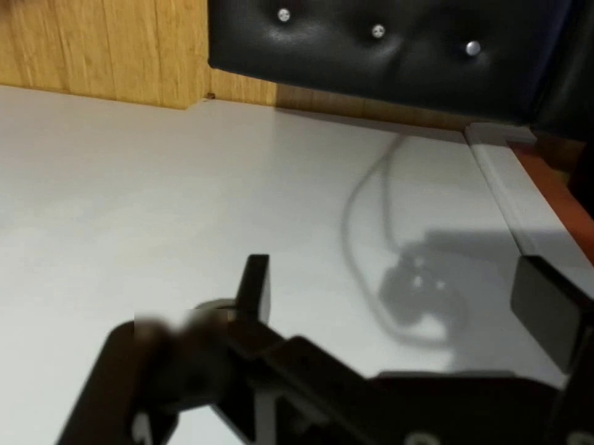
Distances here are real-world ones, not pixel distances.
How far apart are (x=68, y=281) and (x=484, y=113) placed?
0.623 meters

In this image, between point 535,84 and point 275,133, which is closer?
point 535,84

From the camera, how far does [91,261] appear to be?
1.905 feet

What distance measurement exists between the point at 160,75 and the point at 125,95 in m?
0.125

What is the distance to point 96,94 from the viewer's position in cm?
127.6

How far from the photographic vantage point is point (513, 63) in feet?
2.129

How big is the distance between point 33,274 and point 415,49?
0.595 metres

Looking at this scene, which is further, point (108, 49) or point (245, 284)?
point (108, 49)

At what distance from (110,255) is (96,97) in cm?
85.3

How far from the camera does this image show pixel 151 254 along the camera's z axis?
0.600 m

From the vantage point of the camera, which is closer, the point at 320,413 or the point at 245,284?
the point at 320,413

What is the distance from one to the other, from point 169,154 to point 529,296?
0.841m

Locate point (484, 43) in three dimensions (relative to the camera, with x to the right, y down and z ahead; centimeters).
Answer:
(26.5, -25.4, 64.1)

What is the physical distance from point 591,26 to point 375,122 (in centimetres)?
60.7

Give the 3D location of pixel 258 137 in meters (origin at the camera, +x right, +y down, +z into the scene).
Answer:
(-0.086, -0.192, 1.028)

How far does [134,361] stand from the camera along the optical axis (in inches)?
3.84

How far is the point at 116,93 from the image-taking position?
49.76 inches

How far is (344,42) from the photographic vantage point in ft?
2.202

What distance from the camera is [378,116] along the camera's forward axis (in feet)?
3.875

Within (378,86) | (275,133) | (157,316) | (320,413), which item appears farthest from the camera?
(275,133)

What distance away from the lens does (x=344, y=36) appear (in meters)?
0.666

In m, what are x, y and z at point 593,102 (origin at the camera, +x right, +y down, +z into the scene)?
(0.425, -0.173, 0.647)

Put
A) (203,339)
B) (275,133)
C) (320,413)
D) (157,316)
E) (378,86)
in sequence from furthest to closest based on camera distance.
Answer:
1. (275,133)
2. (378,86)
3. (157,316)
4. (203,339)
5. (320,413)
